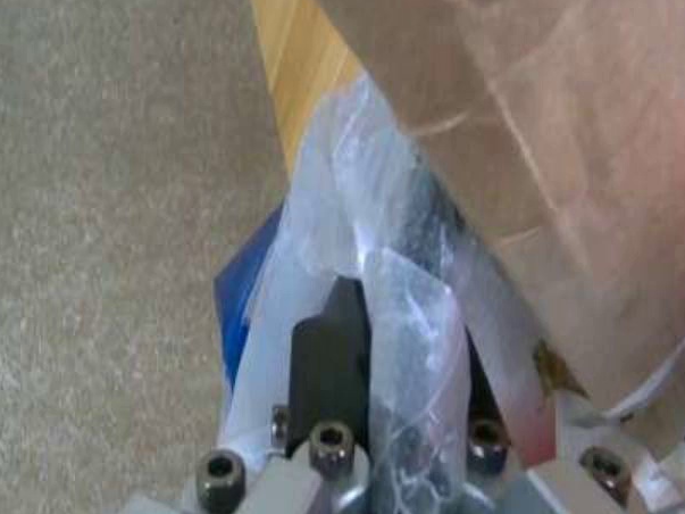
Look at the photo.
- 1 m: is the spot at (x=250, y=141) farther than that from the camera?
- no
- What's the length of the vector from the spot at (x=91, y=255) to the spot at (x=326, y=246), in m? Tell me briefly.
- Around 0.393 m, point to point.
- The spot at (x=372, y=295) — depth, in m? Tell me briefly.
- Roughly 0.120 m from the viewpoint.
